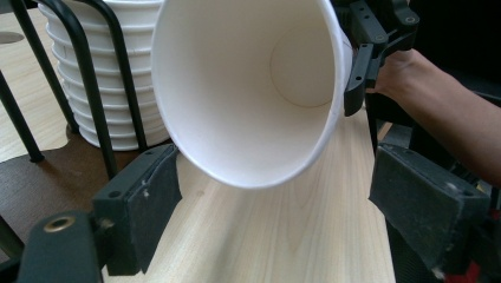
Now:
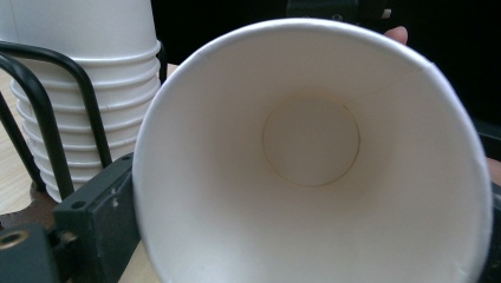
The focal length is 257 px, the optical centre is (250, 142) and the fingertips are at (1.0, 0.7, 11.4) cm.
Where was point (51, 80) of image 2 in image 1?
[85, 22]
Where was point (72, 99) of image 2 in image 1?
[103, 42]
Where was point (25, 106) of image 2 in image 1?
[60, 49]
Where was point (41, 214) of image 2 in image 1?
[77, 151]
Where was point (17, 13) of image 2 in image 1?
out of view
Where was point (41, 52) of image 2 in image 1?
out of view
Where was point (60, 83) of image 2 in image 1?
[93, 24]
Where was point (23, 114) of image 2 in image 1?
[58, 57]
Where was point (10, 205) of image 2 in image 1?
[49, 144]
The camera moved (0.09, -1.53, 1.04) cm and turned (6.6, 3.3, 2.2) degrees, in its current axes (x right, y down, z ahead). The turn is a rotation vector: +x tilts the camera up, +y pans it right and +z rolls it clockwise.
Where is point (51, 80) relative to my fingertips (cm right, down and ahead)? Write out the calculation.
Match in image 1: (85, 22)
Lens distortion: small
Corrected for the turn = (85, 22) rotated by (-6.6, -3.3, -2.2) degrees = (67, 59)
Parallax in y = 59 − 80 = -21 px
Pixels from centre = 59 − 142 = -83 px
Depth = (focal length × move down − pixels from centre × move ahead) ÷ parallax = (257 × (-1.53) − (-83) × 1.04) ÷ (-21) = (-393.21 − (-86.32)) ÷ (-21) = -306.89 ÷ (-21) = 14.6 cm
Right of the camera ≈ -11.5 cm
Down from the camera ≈ -3.5 cm
Offset = (right, down, depth) − fingertips = (-11.5, -3.5, 14.6) − (1.0, 0.7, 11.4) = (-12.5, -4.2, 3.2) cm
If I closed now, would that point be between the fingertips? no
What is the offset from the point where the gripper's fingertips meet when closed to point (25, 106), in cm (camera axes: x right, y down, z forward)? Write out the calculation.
Match in image 1: (60, 49)
Lens distortion: small
Corrected for the turn = (60, 49) rotated by (-6.6, -3.3, -2.2) degrees = (40, 85)
Parallax in y = 85 − 106 = -21 px
Pixels from centre = 85 − 142 = -57 px
Depth = (focal length × move down − pixels from centre × move ahead) ÷ parallax = (257 × (-1.53) − (-57) × 1.04) ÷ (-21) = (-393.21 − (-59.28)) ÷ (-21) = -333.93 ÷ (-21) = 15.9 cm
Right of the camera ≈ -14.1 cm
Down from the camera ≈ -2.2 cm
Offset = (right, down, depth) − fingertips = (-14.1, -2.2, 15.9) − (1.0, 0.7, 11.4) = (-15.1, -2.9, 4.5) cm
If I closed now, would that point be between the fingertips? no
